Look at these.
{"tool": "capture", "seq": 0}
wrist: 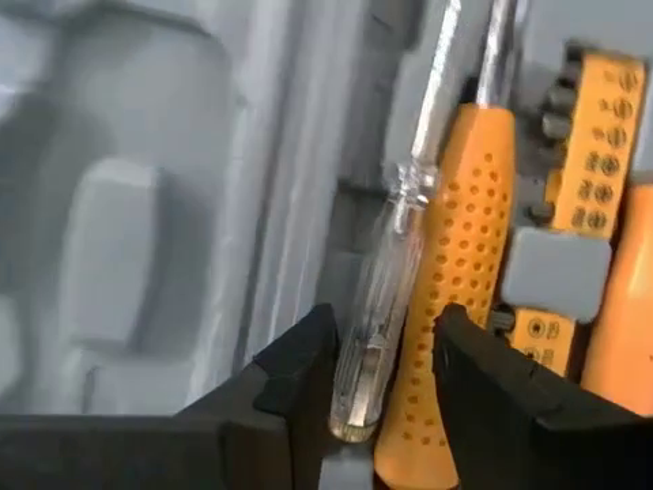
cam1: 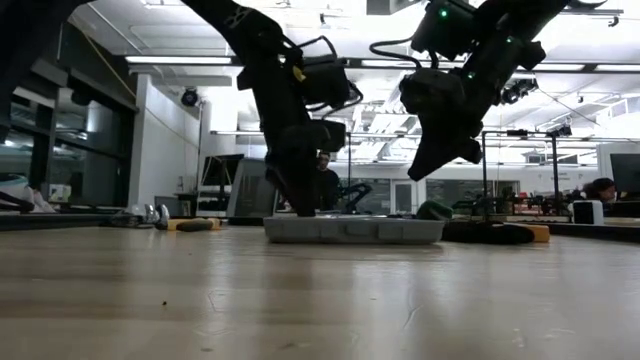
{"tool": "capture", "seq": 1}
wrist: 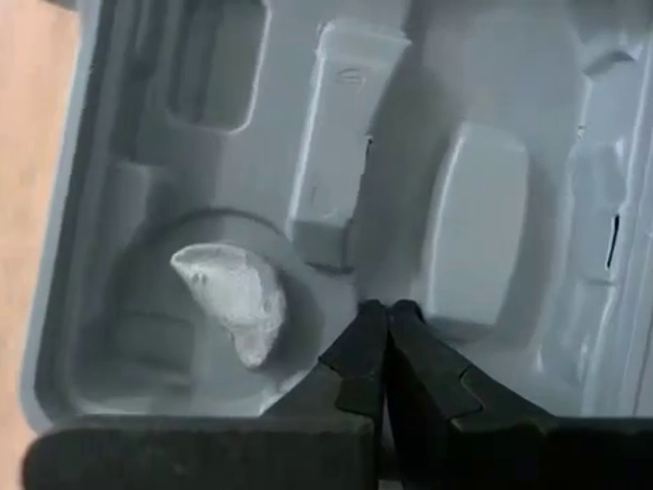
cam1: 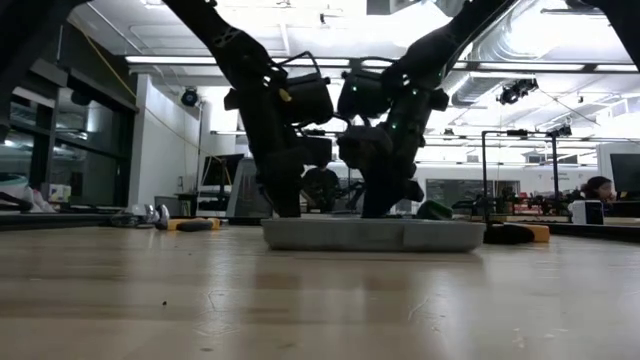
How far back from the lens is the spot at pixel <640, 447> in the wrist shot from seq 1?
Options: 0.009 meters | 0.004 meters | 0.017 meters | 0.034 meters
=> 0.034 meters
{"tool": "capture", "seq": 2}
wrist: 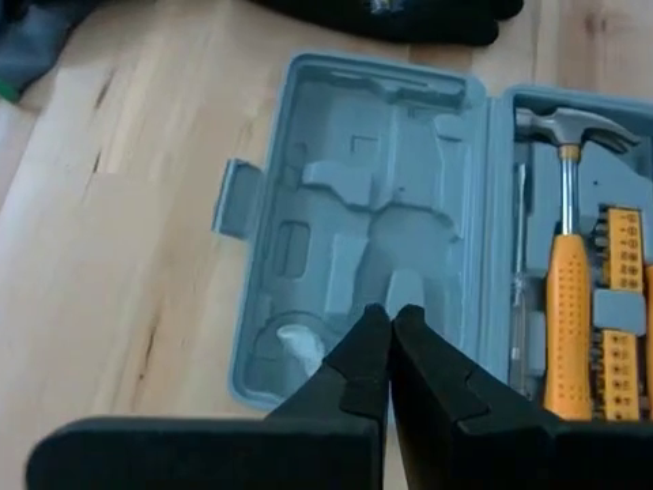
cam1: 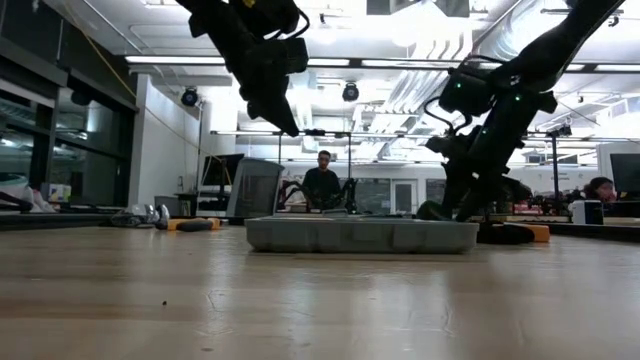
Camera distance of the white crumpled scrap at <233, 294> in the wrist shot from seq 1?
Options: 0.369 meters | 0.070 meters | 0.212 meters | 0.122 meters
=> 0.122 meters
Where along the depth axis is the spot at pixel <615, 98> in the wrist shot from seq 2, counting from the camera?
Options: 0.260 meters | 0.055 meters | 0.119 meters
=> 0.260 meters
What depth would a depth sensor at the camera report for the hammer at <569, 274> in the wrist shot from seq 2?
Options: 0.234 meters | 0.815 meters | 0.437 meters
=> 0.234 meters
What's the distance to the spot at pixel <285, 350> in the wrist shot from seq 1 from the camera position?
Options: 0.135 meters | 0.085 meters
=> 0.135 meters
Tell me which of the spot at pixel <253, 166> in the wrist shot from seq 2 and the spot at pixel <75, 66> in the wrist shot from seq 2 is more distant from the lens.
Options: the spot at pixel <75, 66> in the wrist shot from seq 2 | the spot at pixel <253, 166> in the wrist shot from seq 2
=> the spot at pixel <75, 66> in the wrist shot from seq 2
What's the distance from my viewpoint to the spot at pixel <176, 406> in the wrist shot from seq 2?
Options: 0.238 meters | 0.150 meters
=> 0.238 meters
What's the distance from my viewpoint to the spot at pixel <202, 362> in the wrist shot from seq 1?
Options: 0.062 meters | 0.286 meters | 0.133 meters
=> 0.133 meters
